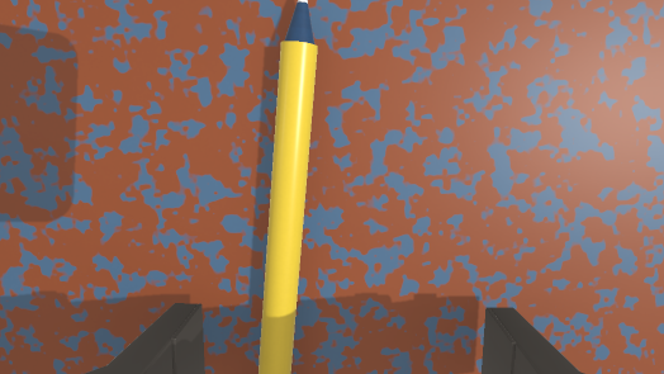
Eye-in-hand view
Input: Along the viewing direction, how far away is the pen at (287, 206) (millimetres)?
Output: 92 mm
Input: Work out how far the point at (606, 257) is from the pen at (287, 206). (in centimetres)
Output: 8.3 cm
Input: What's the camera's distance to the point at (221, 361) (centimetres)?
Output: 10.8 cm
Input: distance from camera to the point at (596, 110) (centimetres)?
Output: 9.5 cm
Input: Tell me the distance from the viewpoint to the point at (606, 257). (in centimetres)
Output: 10.1 cm
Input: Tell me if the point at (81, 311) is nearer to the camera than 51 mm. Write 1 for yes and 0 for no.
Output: 0
